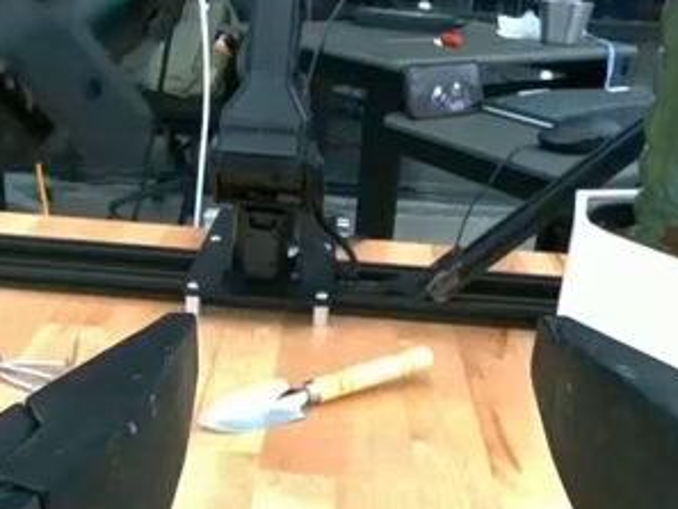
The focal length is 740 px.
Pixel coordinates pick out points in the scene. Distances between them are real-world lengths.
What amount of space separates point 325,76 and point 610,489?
1147 mm

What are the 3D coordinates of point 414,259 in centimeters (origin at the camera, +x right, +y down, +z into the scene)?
(7.4, 0.4, 74.9)

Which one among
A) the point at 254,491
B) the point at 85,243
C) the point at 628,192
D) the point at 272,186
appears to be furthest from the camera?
the point at 85,243

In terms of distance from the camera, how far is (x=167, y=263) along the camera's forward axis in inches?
26.73

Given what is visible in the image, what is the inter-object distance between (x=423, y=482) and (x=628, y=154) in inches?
12.21

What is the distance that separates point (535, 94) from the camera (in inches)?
48.86

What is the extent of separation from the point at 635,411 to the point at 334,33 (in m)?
1.317

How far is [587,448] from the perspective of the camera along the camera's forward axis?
0.093 m

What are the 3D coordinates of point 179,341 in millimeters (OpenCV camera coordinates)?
(-20, 11, 94)

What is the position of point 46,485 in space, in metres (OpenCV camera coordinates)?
(-0.024, 0.019, 0.059)

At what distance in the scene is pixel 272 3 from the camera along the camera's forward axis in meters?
0.558

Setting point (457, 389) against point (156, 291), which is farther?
point (156, 291)

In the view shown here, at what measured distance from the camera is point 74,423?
0.227 feet

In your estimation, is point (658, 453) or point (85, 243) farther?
point (85, 243)

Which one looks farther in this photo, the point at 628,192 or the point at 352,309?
the point at 352,309

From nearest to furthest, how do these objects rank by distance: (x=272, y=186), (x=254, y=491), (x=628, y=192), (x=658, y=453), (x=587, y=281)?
(x=658, y=453) < (x=254, y=491) < (x=587, y=281) < (x=628, y=192) < (x=272, y=186)

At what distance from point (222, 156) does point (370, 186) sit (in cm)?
59.3

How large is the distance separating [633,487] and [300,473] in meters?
0.390

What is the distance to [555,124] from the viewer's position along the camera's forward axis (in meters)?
1.070

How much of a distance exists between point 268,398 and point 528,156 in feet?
1.915

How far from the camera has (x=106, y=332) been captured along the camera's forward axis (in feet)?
1.921

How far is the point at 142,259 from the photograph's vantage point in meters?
0.683

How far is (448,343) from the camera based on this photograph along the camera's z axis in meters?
0.620
